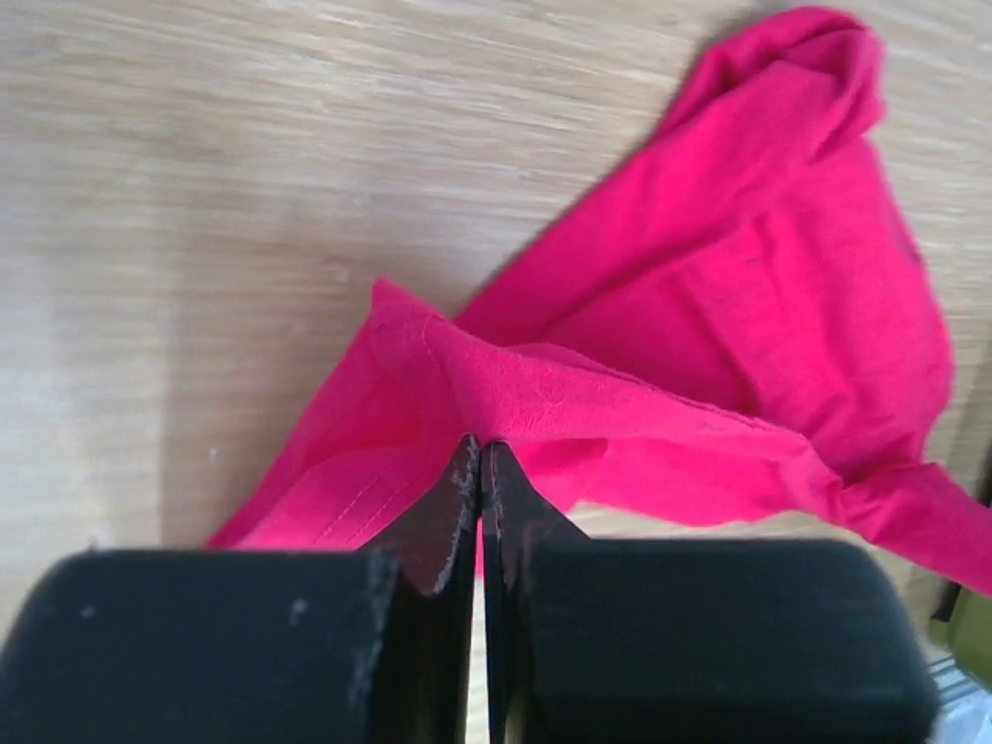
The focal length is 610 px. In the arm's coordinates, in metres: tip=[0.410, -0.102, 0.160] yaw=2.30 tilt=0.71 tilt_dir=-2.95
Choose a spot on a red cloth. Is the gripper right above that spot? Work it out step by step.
Red cloth: at (715, 349)
Spot straight below the gripper: (359, 335)
Gap right in the image ~ 0.210 m
Gap up in the image ~ -0.027 m
Image right, in the arm's axes = (cos(yaw), sin(yaw)) = (cos(2.30), sin(2.30)) = (-0.666, 0.746)
Image up, in the arm's axes = (-sin(yaw), cos(yaw)) = (-0.746, -0.666)
Move = gap right * image right + gap up * image up = 0.210 * (-0.666, 0.746) + (-0.027) * (-0.746, -0.666) = (-0.120, 0.175) m
New position = tip + move = (0.410, -0.102) + (-0.120, 0.175) = (0.290, 0.073) m
Length of the move = sqrt((-0.120)**2 + 0.175**2) = 0.212 m
Lined up (within 0.02 m)? 0.212 >= 0.02, so no
